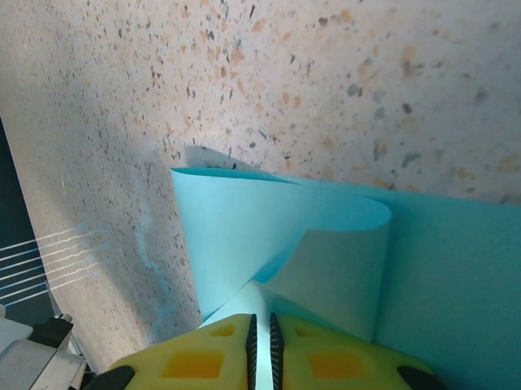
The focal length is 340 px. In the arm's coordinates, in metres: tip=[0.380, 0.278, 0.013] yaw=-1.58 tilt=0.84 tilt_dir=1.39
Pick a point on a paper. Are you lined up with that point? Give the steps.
Paper: at (241, 226)
Spot straight below the gripper: (276, 322)
Gap right in the picture ≈ -0.013 m
Gap up in the picture ≈ 0.026 m
Picture right, in the arm's axes = (cos(yaw), sin(yaw)) = (cos(-1.58), sin(-1.58)) = (-0.009, -1.000)
Picture up, in the arm's axes = (-sin(yaw), cos(yaw)) = (1.000, -0.009)
Move = gap right × picture right + gap up × picture up = -0.013 × (-0.009, -1.000) + 0.026 × (1.000, -0.009) = (0.026, 0.013) m
Target = tip + move = (0.380, 0.278) + (0.026, 0.013) = (0.406, 0.291) m
Distance to move = √(0.026² + 0.013²) = 0.029 m
Lined up (within 0.02 m)? 0.029 ≥ 0.02, so no
